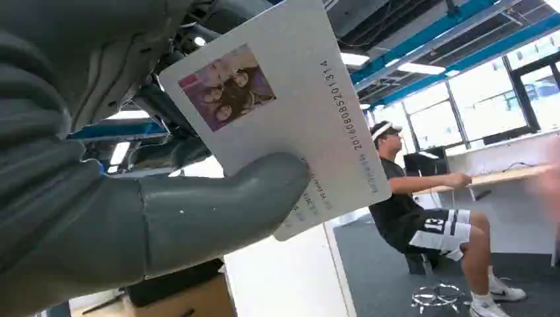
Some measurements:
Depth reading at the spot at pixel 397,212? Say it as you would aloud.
One hundred eighty-six centimetres.
